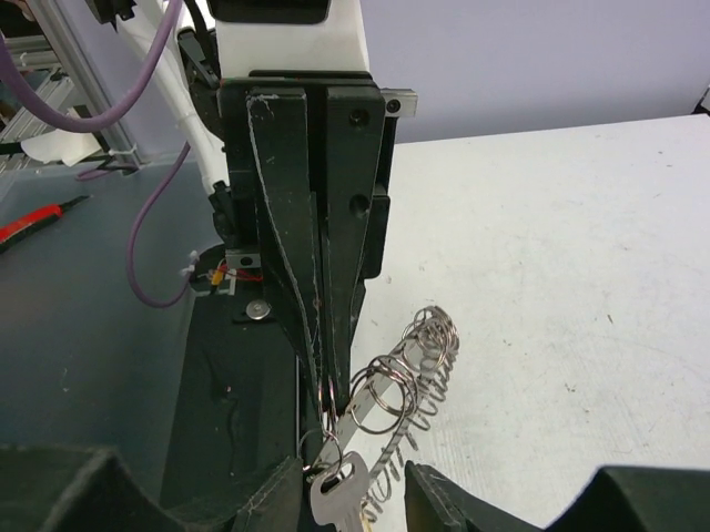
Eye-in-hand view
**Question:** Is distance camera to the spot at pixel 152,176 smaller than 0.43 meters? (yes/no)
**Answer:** No

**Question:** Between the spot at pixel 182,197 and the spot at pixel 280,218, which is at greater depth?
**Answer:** The spot at pixel 182,197

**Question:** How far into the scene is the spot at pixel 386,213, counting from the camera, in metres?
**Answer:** 0.202 meters

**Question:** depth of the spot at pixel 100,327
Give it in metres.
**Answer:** 0.547 meters

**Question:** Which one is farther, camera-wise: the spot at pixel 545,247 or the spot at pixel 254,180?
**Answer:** The spot at pixel 545,247

